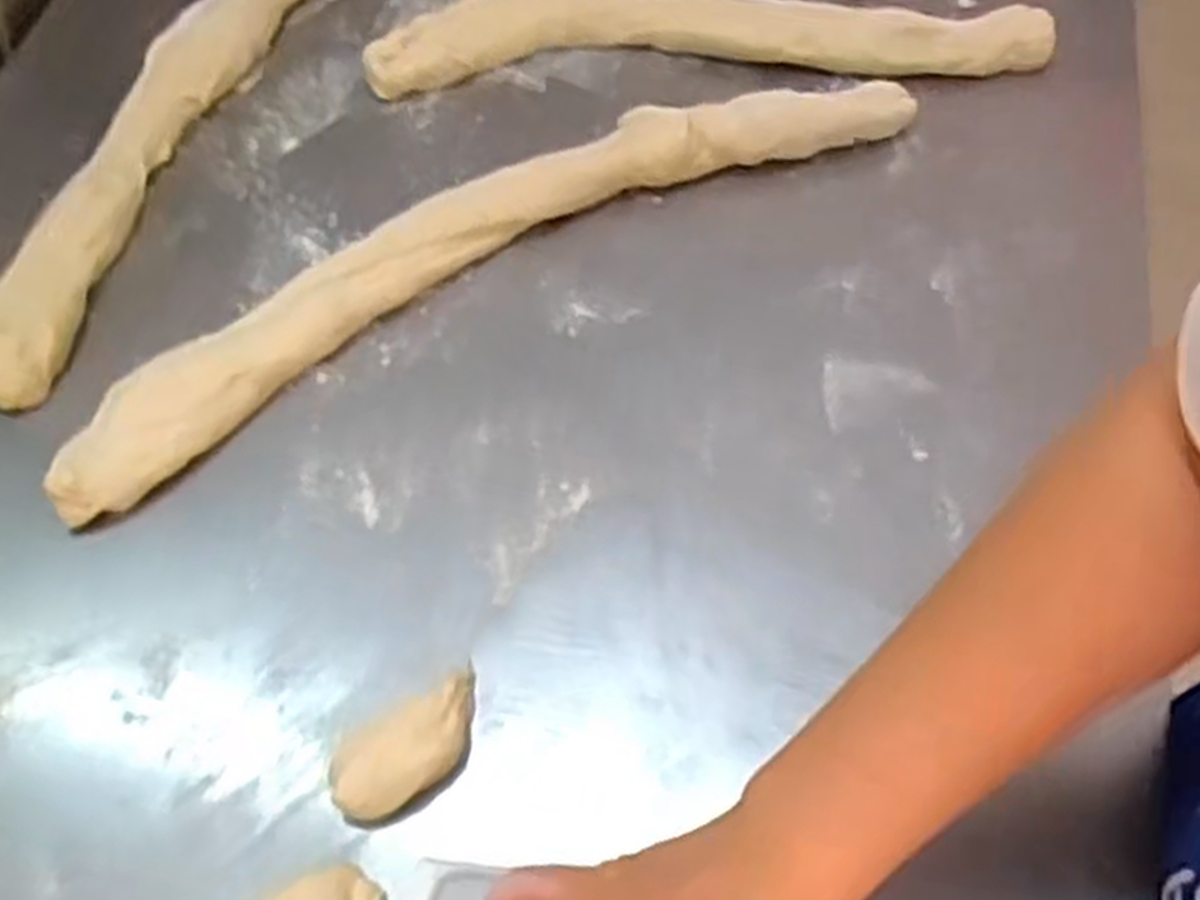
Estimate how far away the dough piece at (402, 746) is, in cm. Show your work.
Edges: (331, 798), (474, 714)
True span: about 7.9 cm
Apparent span = sqrt((474 - 331)^2 + (798 - 714)^2) = 166 px
Focal length: about 1170 px
Distance from the camera = focal length * true span / apparent span = 1170 * 7.9 / 166 = 55.7 cm
